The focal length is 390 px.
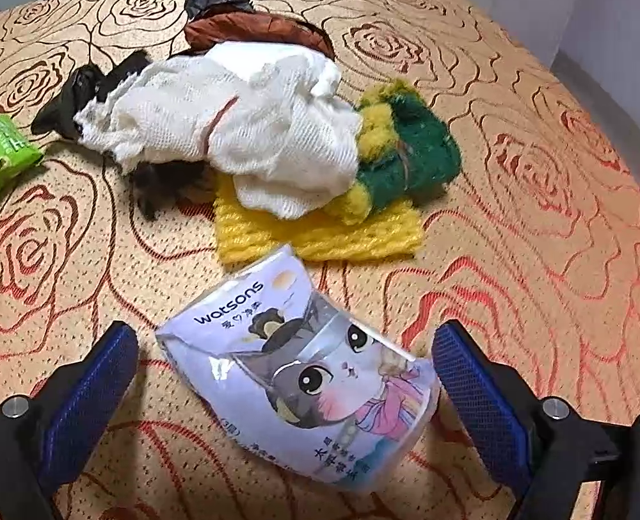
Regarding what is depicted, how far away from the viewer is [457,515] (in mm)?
105

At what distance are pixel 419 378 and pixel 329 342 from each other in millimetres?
27

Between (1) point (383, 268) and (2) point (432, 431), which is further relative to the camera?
(1) point (383, 268)

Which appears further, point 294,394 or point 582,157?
point 582,157

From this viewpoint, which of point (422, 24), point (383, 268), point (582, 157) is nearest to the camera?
point (383, 268)

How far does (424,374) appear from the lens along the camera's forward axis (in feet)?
0.337

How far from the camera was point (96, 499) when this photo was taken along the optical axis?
9.3cm

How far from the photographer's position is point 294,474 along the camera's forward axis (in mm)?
109

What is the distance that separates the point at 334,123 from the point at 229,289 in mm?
57

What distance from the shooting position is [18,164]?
142 mm

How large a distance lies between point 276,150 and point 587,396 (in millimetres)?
155

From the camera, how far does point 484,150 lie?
20.2 cm

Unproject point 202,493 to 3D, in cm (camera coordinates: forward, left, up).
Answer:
(10.2, 3.4, -7.2)

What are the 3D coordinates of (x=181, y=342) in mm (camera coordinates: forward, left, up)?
(101, 37, -23)

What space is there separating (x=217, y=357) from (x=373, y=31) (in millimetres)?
270

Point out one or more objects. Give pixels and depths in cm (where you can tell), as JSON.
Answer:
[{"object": "white cloth", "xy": [256, 121], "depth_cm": 10.4}, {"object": "brown wrapper", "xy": [256, 28], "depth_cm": 17.1}, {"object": "green scourer", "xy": [418, 148], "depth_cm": 15.1}, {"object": "yellow net", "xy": [315, 236]}]

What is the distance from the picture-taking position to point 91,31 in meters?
0.240

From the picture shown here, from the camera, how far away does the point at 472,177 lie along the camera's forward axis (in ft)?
0.619
